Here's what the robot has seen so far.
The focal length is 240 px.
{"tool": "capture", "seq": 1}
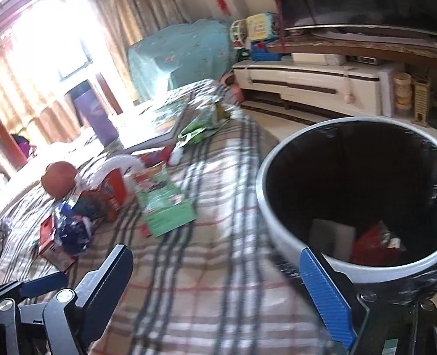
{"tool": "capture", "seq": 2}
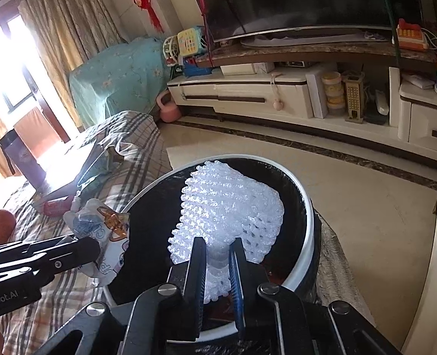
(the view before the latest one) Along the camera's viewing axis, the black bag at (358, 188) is 27 centimetres out.
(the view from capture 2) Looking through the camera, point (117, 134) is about 54 centimetres away.
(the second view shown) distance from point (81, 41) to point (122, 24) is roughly 53 centimetres
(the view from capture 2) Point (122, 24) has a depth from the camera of 216 centimetres.
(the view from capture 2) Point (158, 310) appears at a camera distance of 6 centimetres.
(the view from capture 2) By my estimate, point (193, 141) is 149 centimetres from the camera.
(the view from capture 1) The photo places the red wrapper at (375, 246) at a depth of 21 centimetres.
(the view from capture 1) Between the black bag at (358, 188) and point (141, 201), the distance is 27 centimetres.
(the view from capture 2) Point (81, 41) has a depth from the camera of 192 centimetres.
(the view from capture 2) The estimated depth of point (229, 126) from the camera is 147 centimetres.
